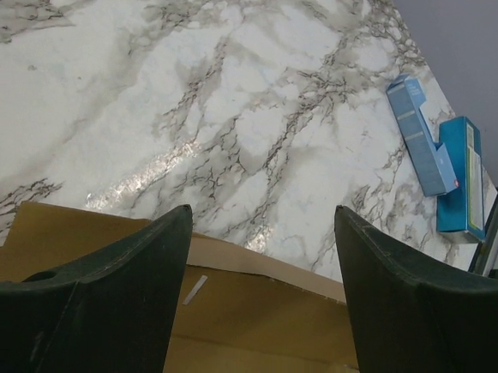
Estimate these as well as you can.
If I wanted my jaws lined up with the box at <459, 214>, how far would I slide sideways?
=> Right 25.1 cm.
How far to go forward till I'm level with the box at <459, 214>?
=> 15.9 cm.
